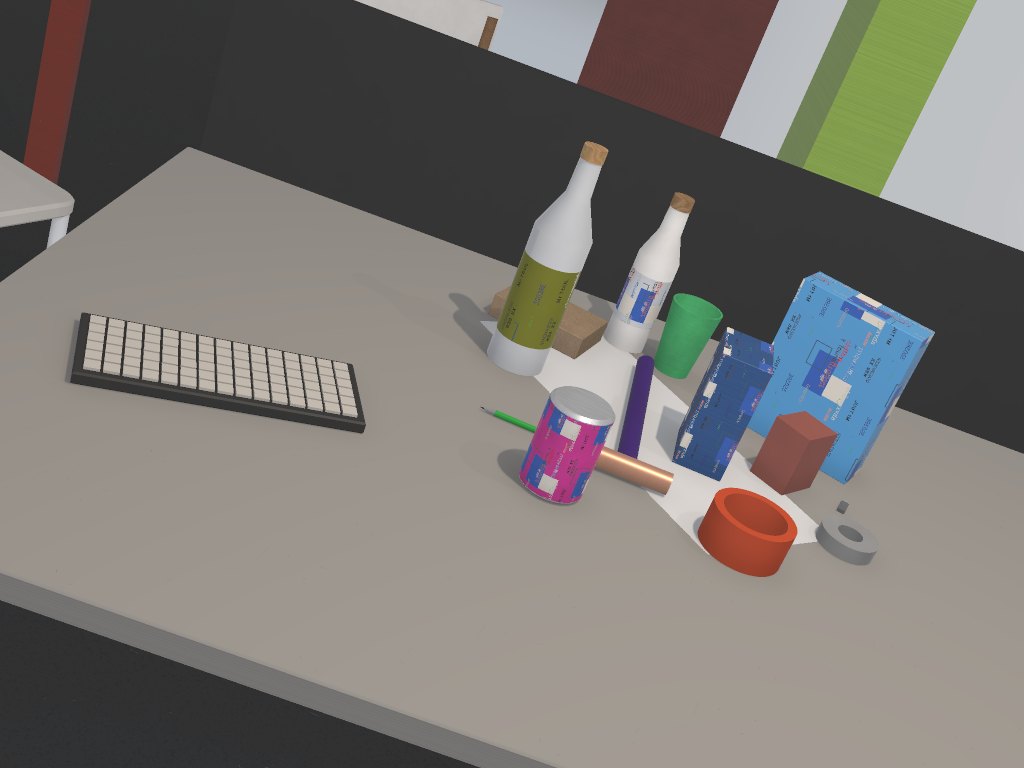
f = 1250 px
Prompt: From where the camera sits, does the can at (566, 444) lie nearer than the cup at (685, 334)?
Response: Yes.

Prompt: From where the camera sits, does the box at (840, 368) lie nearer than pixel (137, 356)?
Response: No.

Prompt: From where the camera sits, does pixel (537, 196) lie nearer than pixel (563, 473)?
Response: No.

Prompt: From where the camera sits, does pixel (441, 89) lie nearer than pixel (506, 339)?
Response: No.

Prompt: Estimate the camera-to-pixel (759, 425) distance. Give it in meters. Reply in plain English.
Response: About 1.69 m from the camera.

